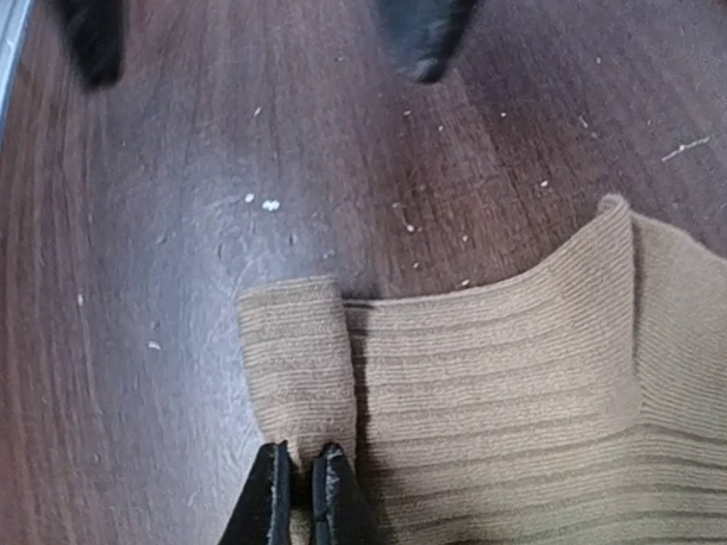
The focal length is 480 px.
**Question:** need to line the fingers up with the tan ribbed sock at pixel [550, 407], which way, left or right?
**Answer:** right

